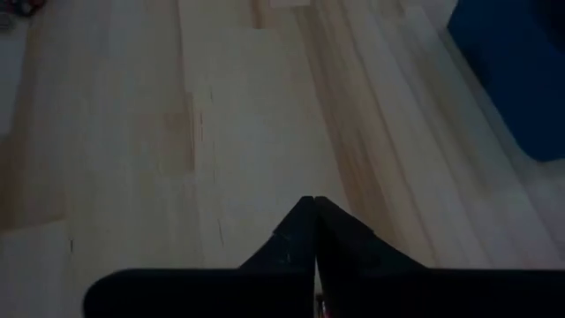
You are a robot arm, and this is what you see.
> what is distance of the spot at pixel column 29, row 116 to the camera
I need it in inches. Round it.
about 9 inches
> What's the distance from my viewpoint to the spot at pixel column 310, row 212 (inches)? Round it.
about 3 inches
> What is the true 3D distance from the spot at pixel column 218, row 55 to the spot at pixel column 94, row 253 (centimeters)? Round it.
about 19 centimeters
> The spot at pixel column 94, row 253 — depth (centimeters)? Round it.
about 19 centimeters
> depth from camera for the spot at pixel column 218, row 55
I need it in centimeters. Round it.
about 26 centimeters
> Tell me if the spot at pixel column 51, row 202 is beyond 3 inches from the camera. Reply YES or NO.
YES
